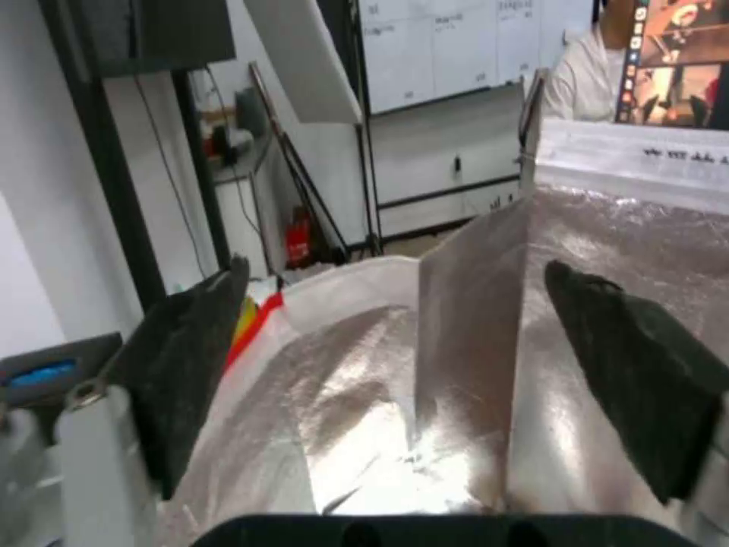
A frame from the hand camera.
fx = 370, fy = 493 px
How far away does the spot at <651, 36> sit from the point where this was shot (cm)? Depth: 97.7 centimeters.
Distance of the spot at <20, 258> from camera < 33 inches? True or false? True
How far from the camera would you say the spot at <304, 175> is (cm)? Close to 275.4 centimeters.
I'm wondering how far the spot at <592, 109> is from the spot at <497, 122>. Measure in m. approx 1.263 meters
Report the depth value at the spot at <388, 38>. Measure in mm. The depth is 2490 millimeters.
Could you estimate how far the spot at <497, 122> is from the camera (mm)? The depth is 2924 millimeters.
